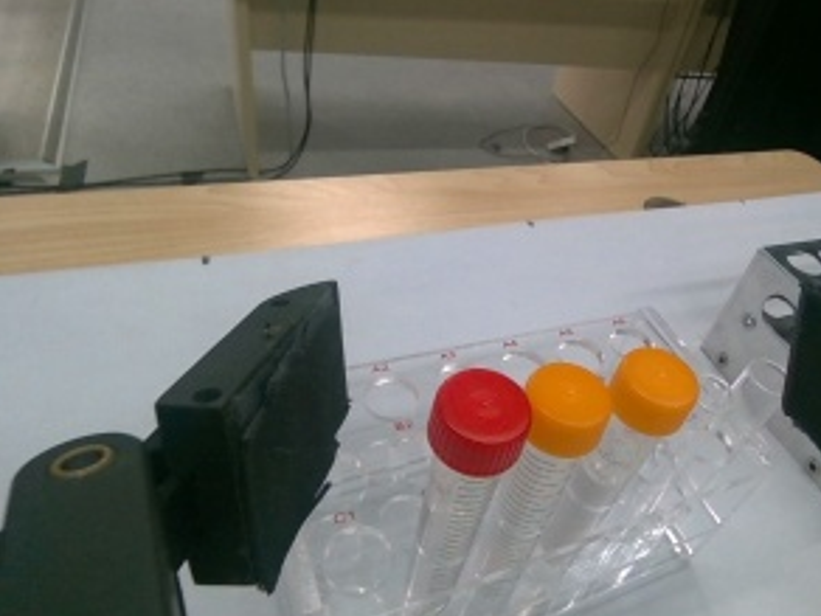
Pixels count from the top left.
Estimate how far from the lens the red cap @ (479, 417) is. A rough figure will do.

12 cm or so.

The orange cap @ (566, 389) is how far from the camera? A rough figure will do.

Depth: 14 cm.

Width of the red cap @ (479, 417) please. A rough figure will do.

I'd put it at 2 cm.

